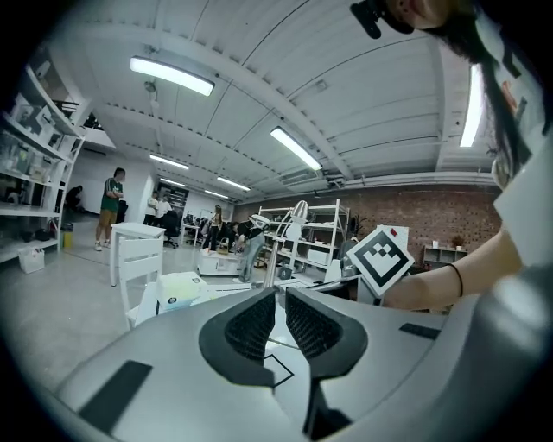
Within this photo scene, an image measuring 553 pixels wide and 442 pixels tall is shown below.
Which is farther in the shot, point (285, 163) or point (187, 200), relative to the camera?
point (187, 200)

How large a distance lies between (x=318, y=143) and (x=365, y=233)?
2.054 meters

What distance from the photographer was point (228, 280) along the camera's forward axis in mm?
2275

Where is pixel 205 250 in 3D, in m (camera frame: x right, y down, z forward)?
(-1.422, 0.540, 2.311)

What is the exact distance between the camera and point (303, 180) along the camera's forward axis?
3.293 meters

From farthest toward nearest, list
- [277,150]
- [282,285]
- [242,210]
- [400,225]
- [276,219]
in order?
[242,210] → [276,219] → [277,150] → [400,225] → [282,285]

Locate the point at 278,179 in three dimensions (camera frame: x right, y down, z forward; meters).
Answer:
(-0.001, -1.332, 3.921)

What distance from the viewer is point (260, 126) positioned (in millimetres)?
2044

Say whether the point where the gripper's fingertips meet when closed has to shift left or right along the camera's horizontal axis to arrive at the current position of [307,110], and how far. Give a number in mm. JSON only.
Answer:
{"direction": "right", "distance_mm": 407}

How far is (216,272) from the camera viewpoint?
2.249 m

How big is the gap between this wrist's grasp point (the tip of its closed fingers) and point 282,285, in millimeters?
618

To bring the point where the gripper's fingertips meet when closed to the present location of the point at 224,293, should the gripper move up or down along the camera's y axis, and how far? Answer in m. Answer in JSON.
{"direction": "down", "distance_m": 0.215}

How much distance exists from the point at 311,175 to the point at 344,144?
1.092 metres

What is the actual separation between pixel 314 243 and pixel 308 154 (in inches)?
70.64

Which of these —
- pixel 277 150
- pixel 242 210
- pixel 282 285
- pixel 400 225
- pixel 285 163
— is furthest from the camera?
pixel 242 210

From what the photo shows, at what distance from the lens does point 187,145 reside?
2703 millimetres

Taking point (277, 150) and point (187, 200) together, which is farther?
point (187, 200)

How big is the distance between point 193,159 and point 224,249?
3.106 metres

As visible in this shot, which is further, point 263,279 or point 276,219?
point 276,219

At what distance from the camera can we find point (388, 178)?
79.01 inches

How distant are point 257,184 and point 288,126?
9.725 ft

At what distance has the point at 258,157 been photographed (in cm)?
313.6

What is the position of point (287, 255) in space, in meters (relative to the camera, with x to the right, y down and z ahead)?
(0.217, 0.813, 3.235)

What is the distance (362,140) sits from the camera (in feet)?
5.919

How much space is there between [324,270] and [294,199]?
7.918 feet

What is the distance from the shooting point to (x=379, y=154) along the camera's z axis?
195.0 centimetres

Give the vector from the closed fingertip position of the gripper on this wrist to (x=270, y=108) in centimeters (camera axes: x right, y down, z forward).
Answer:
(-12.7, -180.5, 150.3)
